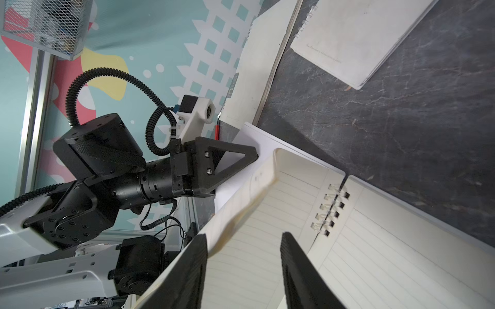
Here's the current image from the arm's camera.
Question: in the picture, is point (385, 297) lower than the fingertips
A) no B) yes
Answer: B)

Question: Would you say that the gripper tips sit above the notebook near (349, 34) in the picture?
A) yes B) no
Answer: B)

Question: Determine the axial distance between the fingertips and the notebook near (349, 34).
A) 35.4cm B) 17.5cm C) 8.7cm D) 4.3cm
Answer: B)

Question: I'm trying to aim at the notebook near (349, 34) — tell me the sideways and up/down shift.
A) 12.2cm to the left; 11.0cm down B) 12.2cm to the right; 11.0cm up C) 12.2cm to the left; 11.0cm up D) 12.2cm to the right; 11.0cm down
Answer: B)

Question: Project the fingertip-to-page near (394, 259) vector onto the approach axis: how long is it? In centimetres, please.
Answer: 1.6cm

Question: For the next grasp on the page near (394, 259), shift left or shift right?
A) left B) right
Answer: B)

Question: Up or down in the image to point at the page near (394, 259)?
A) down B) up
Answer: A)

